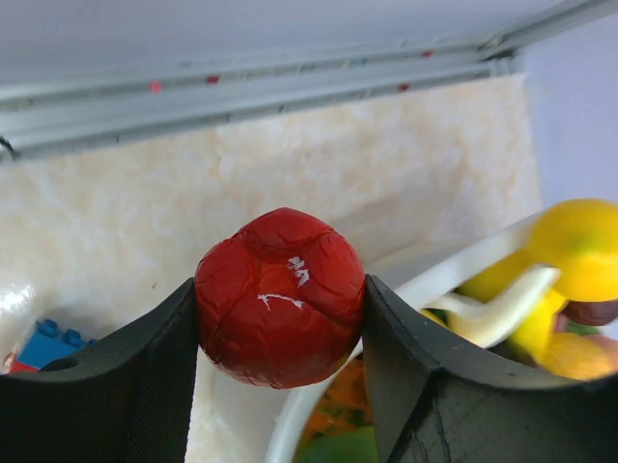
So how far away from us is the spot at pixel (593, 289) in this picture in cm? Roughly 24.9 centimeters from the viewpoint.
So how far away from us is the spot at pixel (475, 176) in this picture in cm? Roughly 50.0 centimeters from the viewpoint.
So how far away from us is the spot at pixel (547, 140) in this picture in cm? Roughly 58.3 centimeters from the viewpoint.
